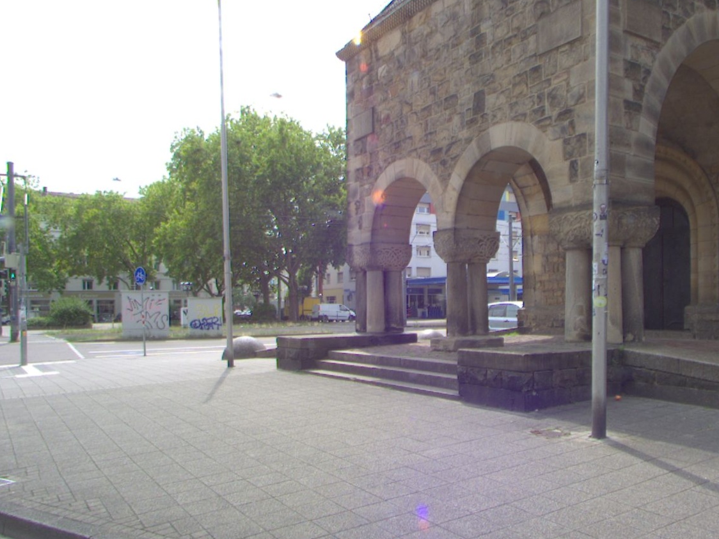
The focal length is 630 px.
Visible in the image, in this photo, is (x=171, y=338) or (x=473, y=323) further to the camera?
(x=171, y=338)

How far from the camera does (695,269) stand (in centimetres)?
1304

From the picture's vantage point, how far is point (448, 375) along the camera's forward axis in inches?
356

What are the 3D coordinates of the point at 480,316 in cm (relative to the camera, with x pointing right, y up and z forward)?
(220, -83, 1126)

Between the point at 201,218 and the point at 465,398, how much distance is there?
180 feet

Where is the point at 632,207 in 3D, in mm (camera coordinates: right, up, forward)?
(3666, 798, 8293)

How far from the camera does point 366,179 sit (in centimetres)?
1358

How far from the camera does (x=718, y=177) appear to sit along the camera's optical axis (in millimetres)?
12286

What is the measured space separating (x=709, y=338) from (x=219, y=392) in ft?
31.2

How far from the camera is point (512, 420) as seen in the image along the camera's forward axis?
6744 millimetres

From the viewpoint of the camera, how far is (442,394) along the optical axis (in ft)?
27.5

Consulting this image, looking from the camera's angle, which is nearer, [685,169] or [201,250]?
[685,169]

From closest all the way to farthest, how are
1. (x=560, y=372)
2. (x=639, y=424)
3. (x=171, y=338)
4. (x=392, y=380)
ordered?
(x=639, y=424) → (x=560, y=372) → (x=392, y=380) → (x=171, y=338)

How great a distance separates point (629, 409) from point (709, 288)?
6.76 m

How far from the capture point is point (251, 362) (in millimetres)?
14914

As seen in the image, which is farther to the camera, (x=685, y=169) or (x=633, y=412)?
(x=685, y=169)

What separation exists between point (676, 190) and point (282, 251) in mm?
52177

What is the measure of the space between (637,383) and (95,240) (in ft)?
262

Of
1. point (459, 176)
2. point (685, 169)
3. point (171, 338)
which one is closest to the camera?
point (459, 176)

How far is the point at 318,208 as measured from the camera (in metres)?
65.7

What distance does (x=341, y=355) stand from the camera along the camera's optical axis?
12.1 meters

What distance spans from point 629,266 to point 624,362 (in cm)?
138

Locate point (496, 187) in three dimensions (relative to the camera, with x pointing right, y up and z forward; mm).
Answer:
(2428, 1397, 11132)
